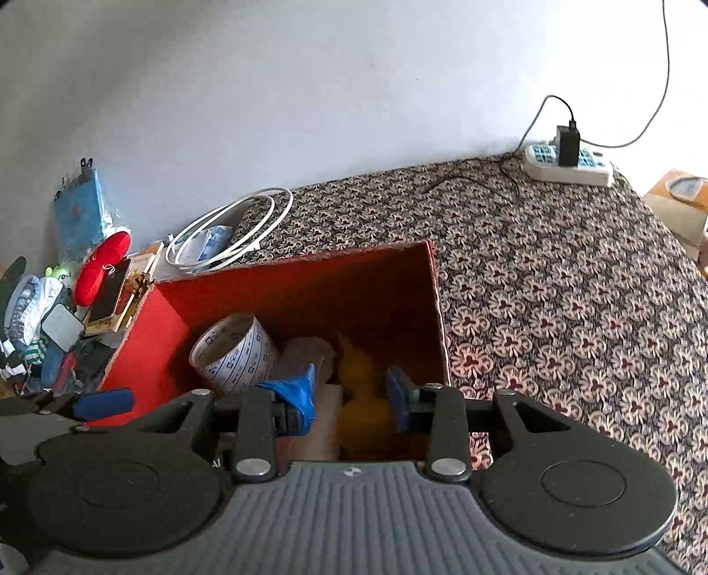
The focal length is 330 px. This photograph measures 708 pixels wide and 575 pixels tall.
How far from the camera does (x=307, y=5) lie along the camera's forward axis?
1.369ft

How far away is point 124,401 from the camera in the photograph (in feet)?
0.61

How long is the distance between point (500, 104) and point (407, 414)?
2.092 feet

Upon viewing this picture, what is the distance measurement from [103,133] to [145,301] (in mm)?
596

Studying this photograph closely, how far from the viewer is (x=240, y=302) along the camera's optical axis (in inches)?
12.98

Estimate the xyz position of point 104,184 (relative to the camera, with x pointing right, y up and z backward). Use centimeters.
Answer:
(-63.6, 26.3, -63.9)

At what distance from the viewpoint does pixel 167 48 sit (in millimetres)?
451

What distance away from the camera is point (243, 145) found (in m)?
0.61

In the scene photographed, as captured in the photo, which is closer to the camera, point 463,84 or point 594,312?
point 594,312

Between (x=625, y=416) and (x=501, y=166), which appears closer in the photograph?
(x=625, y=416)

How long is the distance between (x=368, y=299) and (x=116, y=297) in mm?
521

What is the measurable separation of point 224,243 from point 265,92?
31.0 cm

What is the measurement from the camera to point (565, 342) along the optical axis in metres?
0.29

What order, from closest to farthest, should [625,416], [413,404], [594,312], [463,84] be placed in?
1. [413,404]
2. [625,416]
3. [594,312]
4. [463,84]

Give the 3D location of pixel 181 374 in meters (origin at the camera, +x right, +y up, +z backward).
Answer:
(-0.201, -0.101, -0.341)

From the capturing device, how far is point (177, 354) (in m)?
0.34

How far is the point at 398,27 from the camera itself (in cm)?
44.4

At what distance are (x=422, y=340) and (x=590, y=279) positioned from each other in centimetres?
23.5

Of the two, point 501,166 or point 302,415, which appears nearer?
point 302,415

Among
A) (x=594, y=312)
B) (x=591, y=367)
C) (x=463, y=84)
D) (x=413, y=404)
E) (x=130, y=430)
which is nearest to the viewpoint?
(x=130, y=430)

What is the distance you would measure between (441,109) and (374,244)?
311 millimetres

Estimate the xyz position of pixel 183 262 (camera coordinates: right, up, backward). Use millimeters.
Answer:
(-334, 50, -592)

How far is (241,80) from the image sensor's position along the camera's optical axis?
0.52 meters
